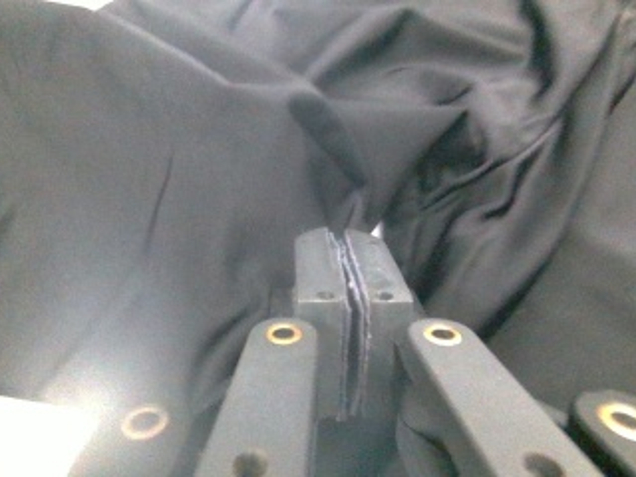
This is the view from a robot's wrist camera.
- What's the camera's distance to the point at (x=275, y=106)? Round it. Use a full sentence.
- The point at (x=275, y=106) lies at roughly 14 cm from the camera.
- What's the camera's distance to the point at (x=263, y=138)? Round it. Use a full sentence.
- The point at (x=263, y=138) lies at roughly 14 cm from the camera.
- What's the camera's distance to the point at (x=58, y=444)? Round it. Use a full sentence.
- The point at (x=58, y=444) lies at roughly 9 cm from the camera.
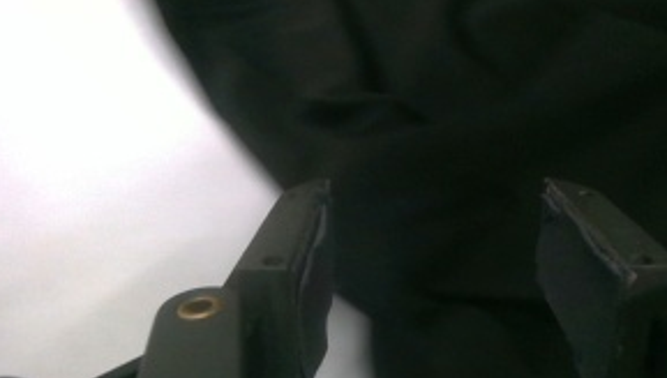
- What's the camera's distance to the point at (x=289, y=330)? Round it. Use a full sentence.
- The point at (x=289, y=330) lies at roughly 7 cm from the camera.
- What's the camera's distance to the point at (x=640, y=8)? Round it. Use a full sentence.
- The point at (x=640, y=8) lies at roughly 22 cm from the camera.
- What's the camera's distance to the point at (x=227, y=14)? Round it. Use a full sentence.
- The point at (x=227, y=14) lies at roughly 22 cm from the camera.
